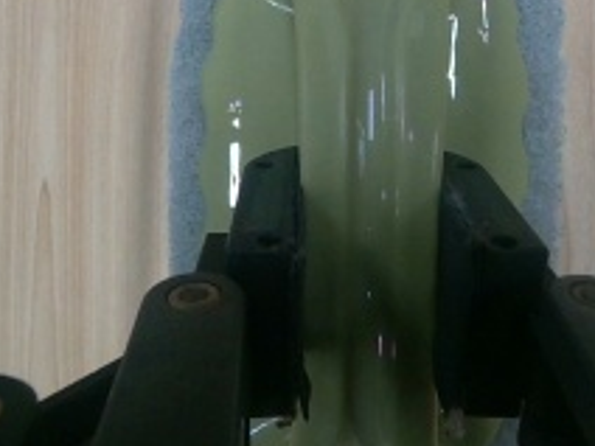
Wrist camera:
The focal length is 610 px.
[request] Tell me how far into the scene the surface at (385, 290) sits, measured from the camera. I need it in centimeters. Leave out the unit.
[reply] 9.0
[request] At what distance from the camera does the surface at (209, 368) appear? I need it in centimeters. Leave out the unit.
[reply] 6.3
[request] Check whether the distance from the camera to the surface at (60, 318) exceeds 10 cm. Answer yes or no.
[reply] yes
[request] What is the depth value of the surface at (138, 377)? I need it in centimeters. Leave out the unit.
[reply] 6.1
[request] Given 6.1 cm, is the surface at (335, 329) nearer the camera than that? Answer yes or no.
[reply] no
